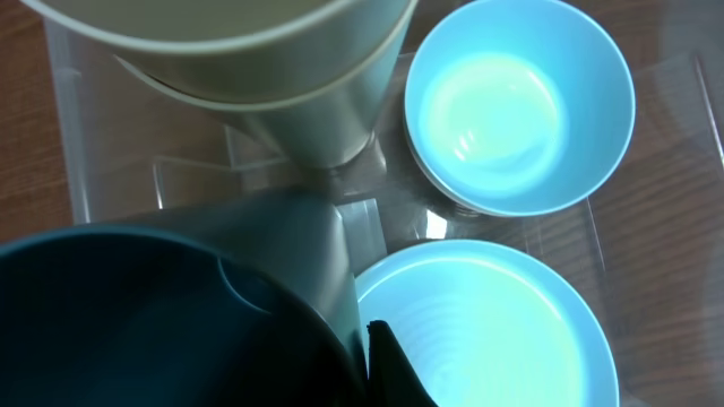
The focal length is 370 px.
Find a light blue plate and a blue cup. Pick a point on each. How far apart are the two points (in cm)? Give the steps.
Light blue plate: pixel (496, 327), depth ≈ 23.3 cm
Blue cup: pixel (522, 97), depth ≈ 22.9 cm
Offset in the image plane ≈ 14.6 cm
Depth offset = 23.3 − 22.9 = 0.4 cm
Distance = √(offset in the image plane² + depth offset²) = √(14.6² + 0.4²) = 14.6 cm
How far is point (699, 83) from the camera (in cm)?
26.2
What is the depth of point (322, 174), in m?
0.26
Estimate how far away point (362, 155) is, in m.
0.26
